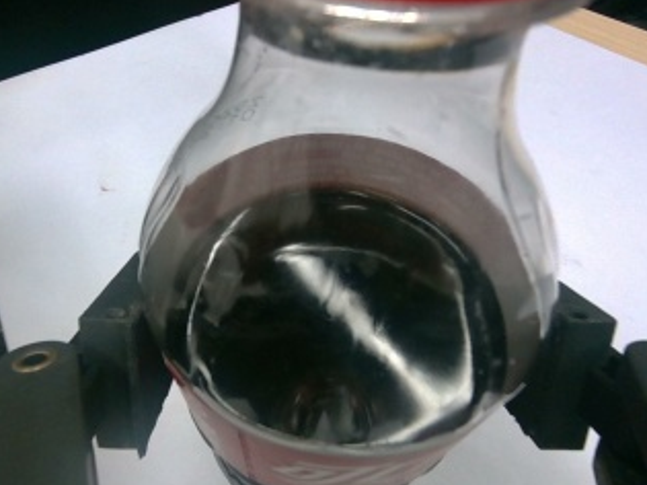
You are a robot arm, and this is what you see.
1. In the actual world, pixel <118, 132> is how far from pixel <623, 194>? Give it in inches. Just the number.
13.8
2. Compute the depth of pixel <420, 192> in camera coordinates. Give it in inches. Just the number.
2.6
3. Looking at this photo, what's the depth of pixel <118, 132>? Give it in inches. Just the number.
13.2
